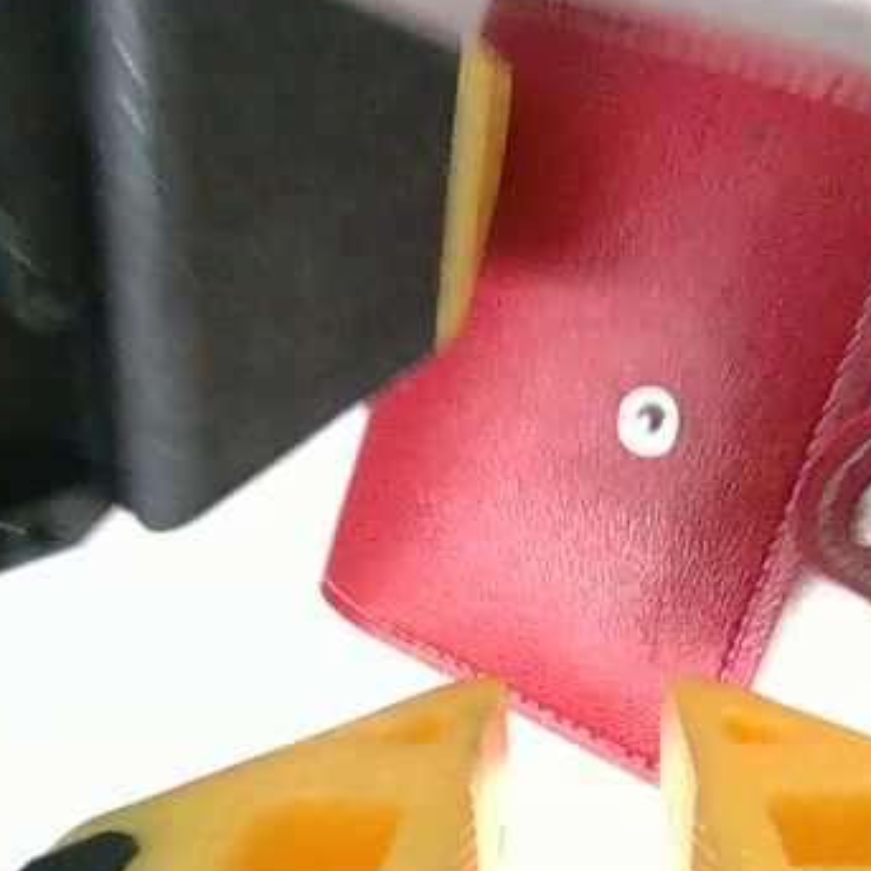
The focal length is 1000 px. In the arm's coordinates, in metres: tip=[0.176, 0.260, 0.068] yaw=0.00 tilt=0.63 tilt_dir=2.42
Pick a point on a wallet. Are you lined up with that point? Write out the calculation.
Wallet: pixel (598, 488)
Going straight down, the gripper lands at: (752, 593)
Gap right in the image ≈ -0.022 m
Gap up in the image ≈ 0.013 m
Image right, in the arm's axes = (cos(yaw), sin(yaw)) = (cos(0.00), sin(0.00)) = (1.000, 0.000)
Image up, in the arm's axes = (-sin(yaw), cos(yaw)) = (0.000, 1.000)
Move = gap right × image right + gap up × image up = -0.022 × (1.000, 0.000) + 0.013 × (0.000, 1.000) = (-0.022, 0.013) m
Goal = tip + move = (0.176, 0.260) + (-0.022, 0.013) = (0.154, 0.273) m
Length of the move = √((-0.022)² + 0.013²) = 0.026 m
Lined up (within 0.02 m)? 0.026 ≥ 0.02, so no
